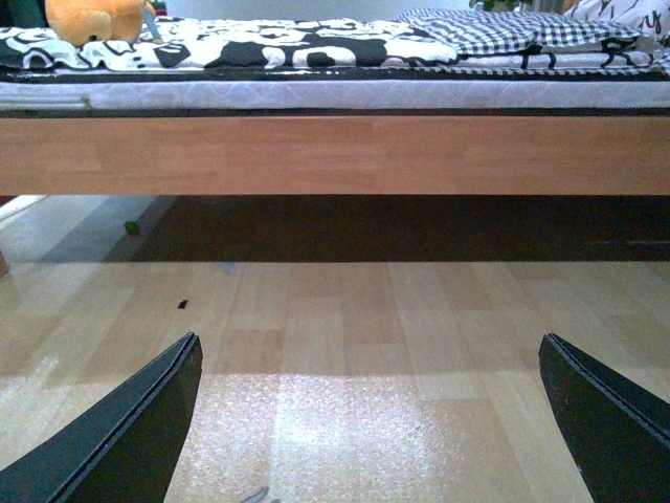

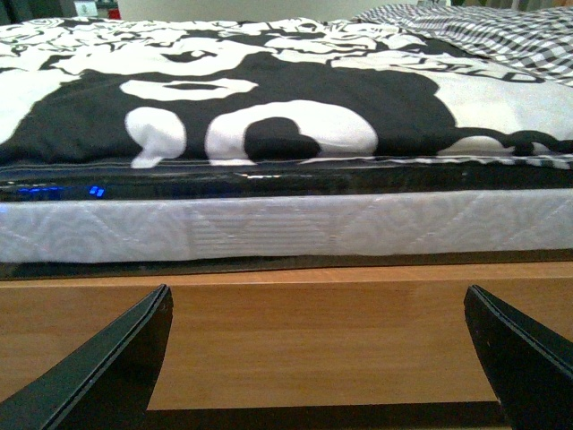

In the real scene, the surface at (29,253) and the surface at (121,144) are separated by 4.3in, point to point.
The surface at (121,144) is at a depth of 9.8in.
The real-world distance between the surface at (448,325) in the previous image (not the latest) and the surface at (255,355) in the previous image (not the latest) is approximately 16.9in.
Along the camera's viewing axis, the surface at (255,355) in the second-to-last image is 33.9in out.
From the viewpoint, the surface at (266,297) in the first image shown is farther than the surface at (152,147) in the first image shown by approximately 6.5in.
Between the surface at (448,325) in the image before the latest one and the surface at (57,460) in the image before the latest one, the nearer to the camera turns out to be the surface at (57,460) in the image before the latest one.
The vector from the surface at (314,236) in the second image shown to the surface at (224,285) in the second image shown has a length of 2.9in.
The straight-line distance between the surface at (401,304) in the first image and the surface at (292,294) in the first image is 10.5in.
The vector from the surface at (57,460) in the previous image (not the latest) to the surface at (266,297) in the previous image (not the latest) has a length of 38.1in.
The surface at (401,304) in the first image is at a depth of 39.3in.
